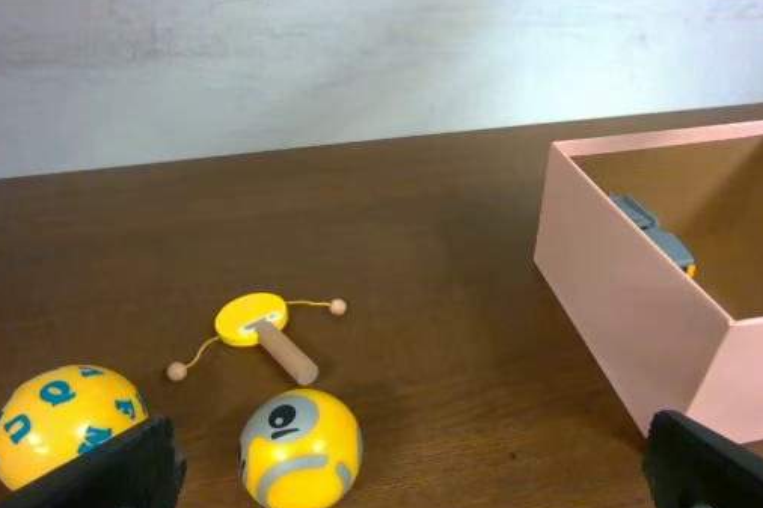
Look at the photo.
Query: how far away is the yellow ball at x=76, y=406 from the camera in this shot
Use cm. Just the number.
Result: 22
Query: Relative to my fingertips, how far to the side is the yellow ball at x=76, y=406? Use cm. Just the number. Use signs: + is right.
Result: -16
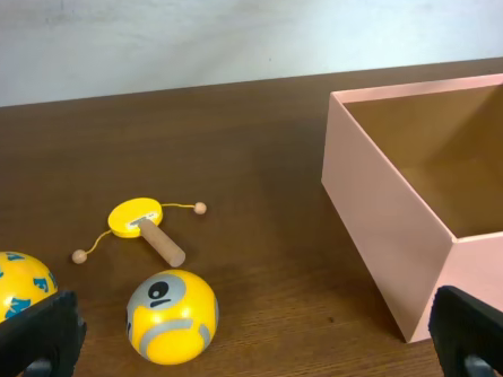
Query: how far away is the yellow ball at x=3, y=282 from the camera in this shot
Use cm. Just the number.
Result: 22
Query: Relative to my fingertips, how far to the side is the yellow ball at x=3, y=282? Use cm. Just the number. Positive means right.
Result: -16
